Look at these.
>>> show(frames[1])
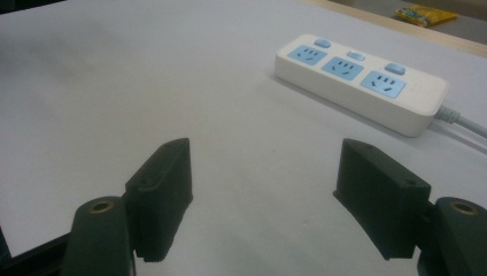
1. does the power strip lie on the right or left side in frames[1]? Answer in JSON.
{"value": "right"}
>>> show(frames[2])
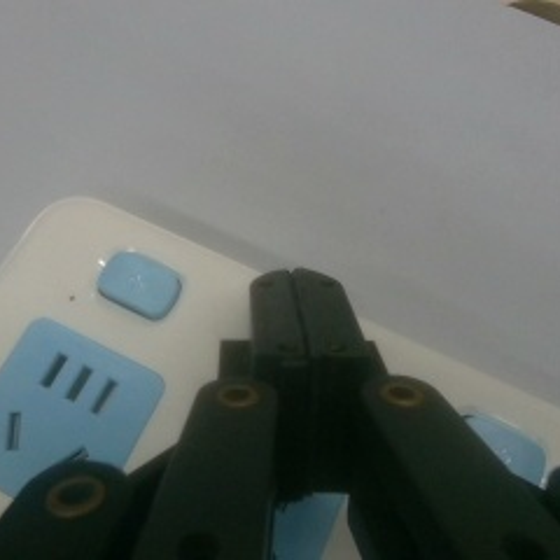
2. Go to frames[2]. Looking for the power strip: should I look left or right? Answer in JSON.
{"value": "left"}
